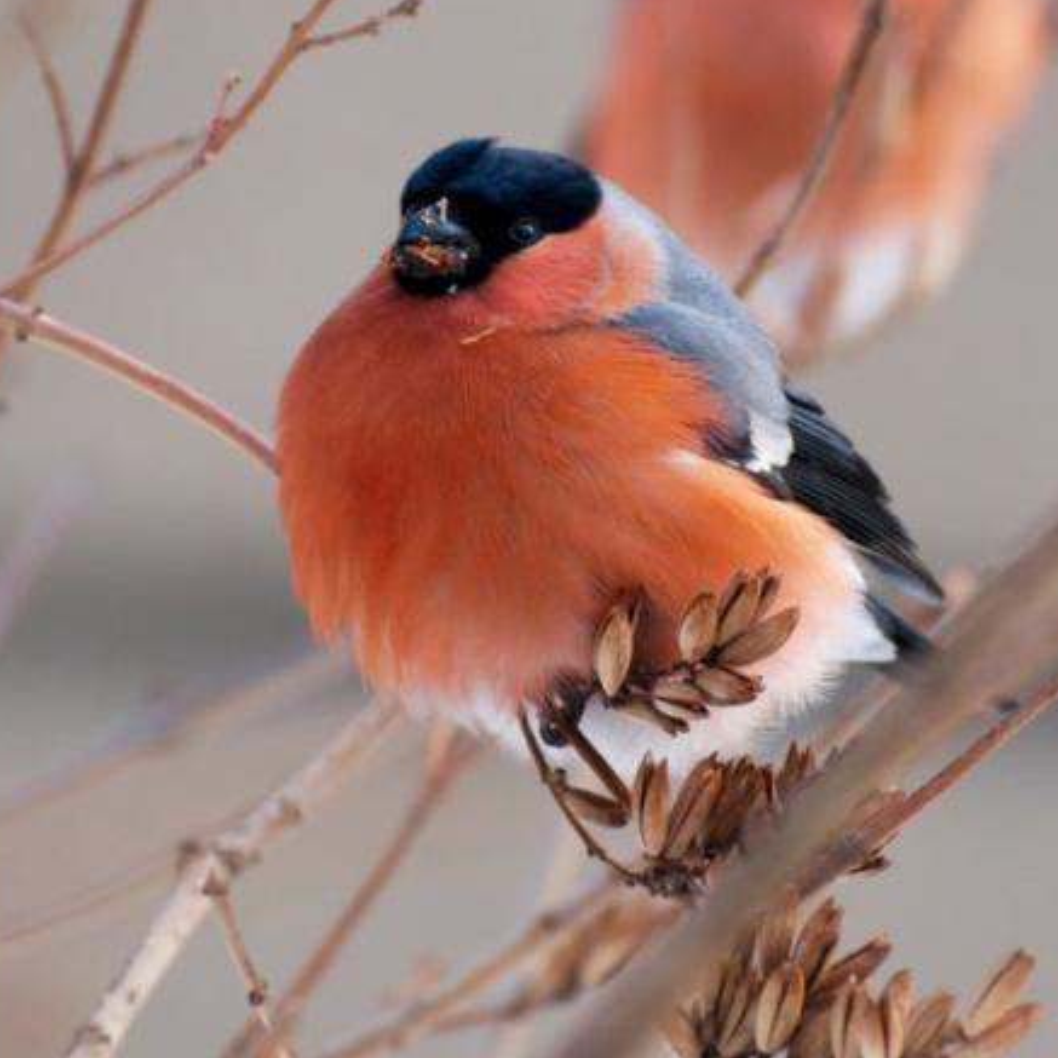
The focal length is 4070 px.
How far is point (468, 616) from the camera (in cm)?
59.1
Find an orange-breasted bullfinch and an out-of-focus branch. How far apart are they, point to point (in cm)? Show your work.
Orange-breasted bullfinch: at (565, 463), depth: about 59.6 cm
Out-of-focus branch: at (853, 66), depth: about 57.6 cm
Difference in the image plane: about 7.0 cm
Depth difference = 59.6 - 57.6 = 2.0 cm
Straight-line distance = sqrt(difference in the image plane^2 + depth difference^2) = sqrt(7.0^2 + 2.0^2) = 7.3 cm
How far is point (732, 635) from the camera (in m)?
0.510
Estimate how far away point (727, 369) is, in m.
0.638
